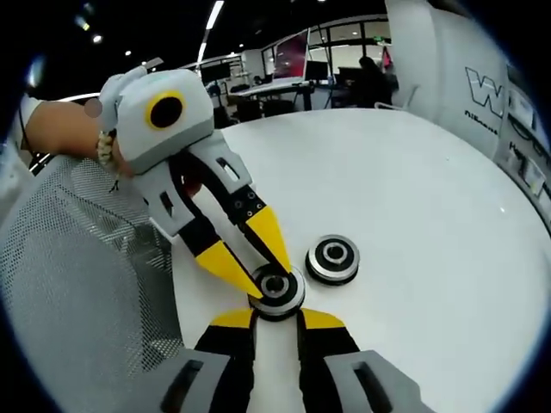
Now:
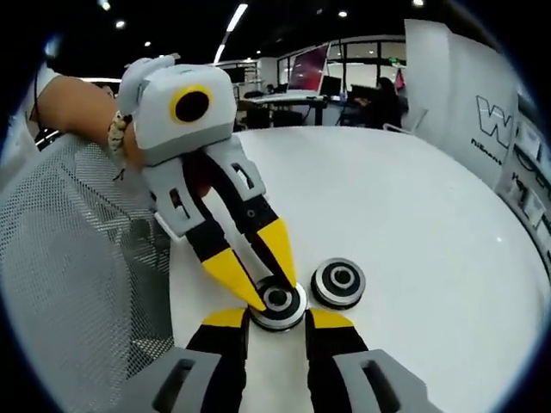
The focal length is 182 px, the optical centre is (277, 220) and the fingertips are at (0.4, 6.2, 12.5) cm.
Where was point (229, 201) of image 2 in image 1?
[218, 196]
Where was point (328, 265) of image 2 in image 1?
[320, 242]
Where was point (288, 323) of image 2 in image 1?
[287, 308]
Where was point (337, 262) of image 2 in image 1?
[330, 239]
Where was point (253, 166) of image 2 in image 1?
[238, 158]
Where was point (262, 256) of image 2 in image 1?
[255, 245]
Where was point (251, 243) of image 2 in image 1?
[244, 233]
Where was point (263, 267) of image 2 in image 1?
[259, 255]
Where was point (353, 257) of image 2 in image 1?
[347, 233]
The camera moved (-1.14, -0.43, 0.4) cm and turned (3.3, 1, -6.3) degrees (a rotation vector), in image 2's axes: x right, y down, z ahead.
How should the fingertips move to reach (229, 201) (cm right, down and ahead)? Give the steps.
Match in image 1: (218, 196)
Lens distortion: too large to triangulate
Estimated depth ≈ 13.7 cm
Right of the camera = (x − centre x) × depth / focal length = (229 − 277) × 13.7 / 182 = -3.6 cm
Down from the camera = (y − centre y) × depth / focal length = (201 − 220) × 13.7 / 182 = -1.4 cm
Offset = (right, down, depth) − fingertips = (-3.6, -1.4, 13.7) − (0.4, 6.2, 12.5) = (-4.0, -7.6, 1.2) cm
Between the fingers? no
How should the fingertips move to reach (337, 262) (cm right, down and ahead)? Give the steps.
Match in image 1: (330, 239)
Lens distortion: too large to triangulate
Estimated depth ≈ 14.1 cm
Right of the camera ≈ 5.0 cm
Down from the camera ≈ 3.5 cm
Offset = (right, down, depth) − fingertips = (5.0, 3.5, 14.1) − (0.4, 6.2, 12.5) = (4.6, -2.7, 1.6) cm
Between the fingers? no
